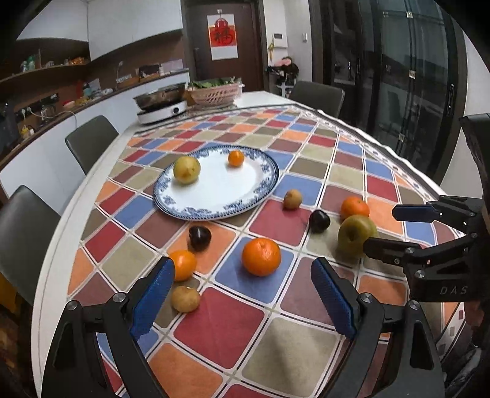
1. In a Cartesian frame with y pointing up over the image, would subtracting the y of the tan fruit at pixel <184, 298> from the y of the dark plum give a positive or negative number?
positive
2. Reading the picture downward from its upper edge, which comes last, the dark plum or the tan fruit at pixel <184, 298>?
the tan fruit
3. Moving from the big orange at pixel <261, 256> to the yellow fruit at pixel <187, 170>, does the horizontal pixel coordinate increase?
no
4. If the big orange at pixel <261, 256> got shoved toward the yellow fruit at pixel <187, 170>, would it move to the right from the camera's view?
no
